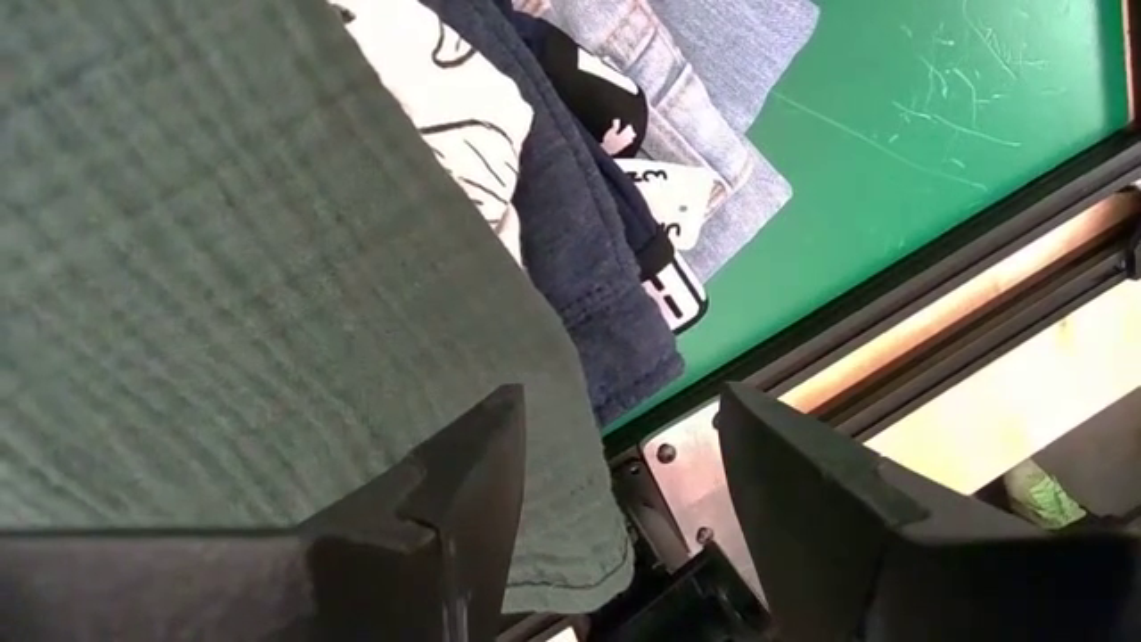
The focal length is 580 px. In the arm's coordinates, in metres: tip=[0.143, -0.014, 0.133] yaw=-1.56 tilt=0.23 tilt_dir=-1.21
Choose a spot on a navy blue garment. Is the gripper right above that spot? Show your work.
Navy blue garment: at (589, 268)
Where the gripper would land: (557, 326)
Offset right in the image ≈ 0.010 m
Offset up in the image ≈ 0.016 m
Image right, in the arm's axes = (cos(yaw), sin(yaw)) = (cos(-1.56), sin(-1.56)) = (0.011, -1.000)
Image up, in the arm's axes = (-sin(yaw), cos(yaw)) = (1.000, 0.011)
Move = offset right × image right + offset up × image up = 0.010 × (0.011, -1.000) + 0.016 × (1.000, 0.011) = (0.016, -0.010) m
New position = tip + move = (0.143, -0.014) + (0.016, -0.010) = (0.159, -0.024) m
Length of the move = √(0.016² + (-0.010)²) = 0.019 m
Lined up (within 0.02 m)? 0.019 < 0.02, so yes
